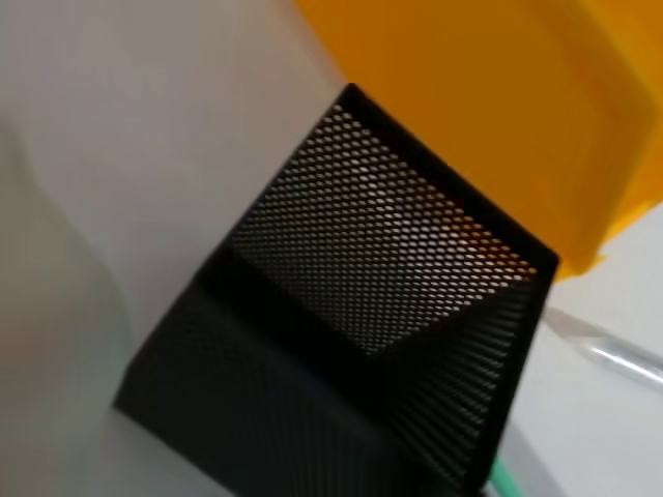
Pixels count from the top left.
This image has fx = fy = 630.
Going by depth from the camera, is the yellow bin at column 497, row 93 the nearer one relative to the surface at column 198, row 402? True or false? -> false
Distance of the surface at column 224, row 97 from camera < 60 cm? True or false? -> true
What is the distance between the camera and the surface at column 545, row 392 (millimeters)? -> 288 mm
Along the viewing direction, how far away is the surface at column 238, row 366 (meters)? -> 0.138 m
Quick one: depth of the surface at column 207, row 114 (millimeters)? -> 271 mm
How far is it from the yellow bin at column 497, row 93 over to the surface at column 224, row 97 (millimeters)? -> 116 mm
